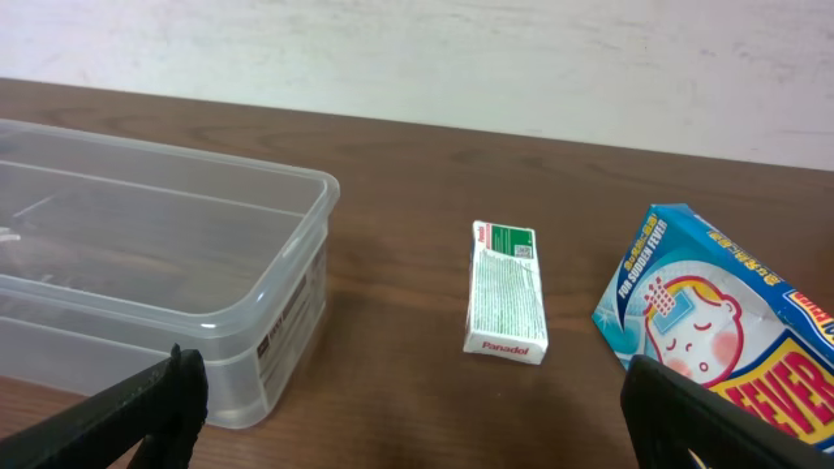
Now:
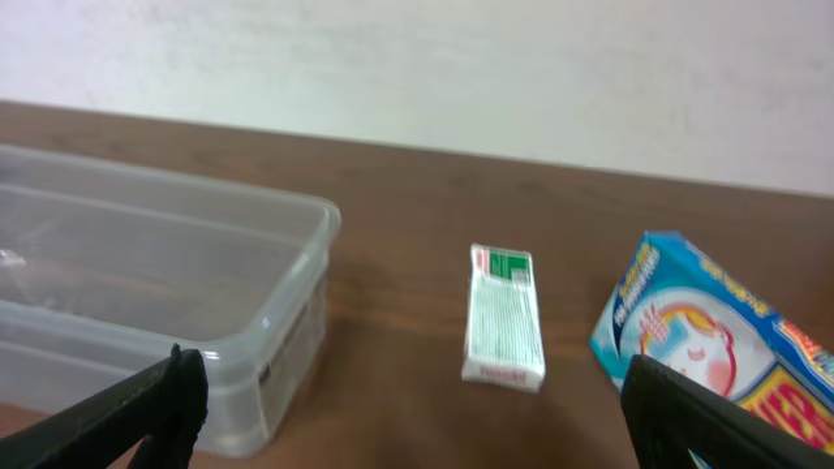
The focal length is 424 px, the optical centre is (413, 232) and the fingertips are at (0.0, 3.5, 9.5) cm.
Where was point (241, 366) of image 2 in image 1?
[239, 338]
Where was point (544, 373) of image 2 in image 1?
[546, 347]
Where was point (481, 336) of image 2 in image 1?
[483, 311]
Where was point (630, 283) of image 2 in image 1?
[635, 257]
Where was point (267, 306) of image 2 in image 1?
[265, 278]
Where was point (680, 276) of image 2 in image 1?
[688, 249]
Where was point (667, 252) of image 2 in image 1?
[675, 224]
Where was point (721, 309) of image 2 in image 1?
[729, 281]
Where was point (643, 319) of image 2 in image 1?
[648, 292]
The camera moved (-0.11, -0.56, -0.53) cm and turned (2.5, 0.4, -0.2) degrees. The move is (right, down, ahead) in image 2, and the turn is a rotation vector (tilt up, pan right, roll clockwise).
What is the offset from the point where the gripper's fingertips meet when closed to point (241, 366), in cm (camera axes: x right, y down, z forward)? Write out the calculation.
In image 1: (239, 338)
Lens distortion: small
Corrected for the turn = (239, 338) rotated by (-2.5, -0.4, 0.2) degrees = (233, 358)
Parallax in x = 233 - 241 = -8 px, too small to triangulate
Estimated depth ≈ 17.3 cm
Right of the camera = (x - centre x) × depth / focal length = (241 - 413) × 17.3 / 424 = -7.0 cm
Down from the camera = (y - centre y) × depth / focal length = (366 - 232) × 17.3 / 424 = 5.5 cm
Offset = (right, down, depth) - fingertips = (-7.0, 5.5, 17.3) - (0.0, 3.5, 9.5) = (-7.0, 2.0, 7.8) cm
If I closed now, would that point be between the fingertips? no
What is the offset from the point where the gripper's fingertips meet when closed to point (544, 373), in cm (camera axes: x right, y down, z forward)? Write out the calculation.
In image 1: (546, 347)
Lens distortion: small
Corrected for the turn = (546, 347) rotated by (-2.5, -0.4, 0.2) degrees = (544, 367)
Parallax in y = 367 - 373 = -6 px, too small to triangulate
Estimated depth ≈ 26.5 cm
Right of the camera = (x - centre x) × depth / focal length = (544 - 413) × 26.5 / 424 = 8.2 cm
Down from the camera = (y - centre y) × depth / focal length = (373 - 232) × 26.5 / 424 = 8.8 cm
Offset = (right, down, depth) - fingertips = (8.2, 8.8, 26.5) - (0.0, 3.5, 9.5) = (8.2, 5.3, 17.0) cm
If I closed now, would that point be between the fingertips? no
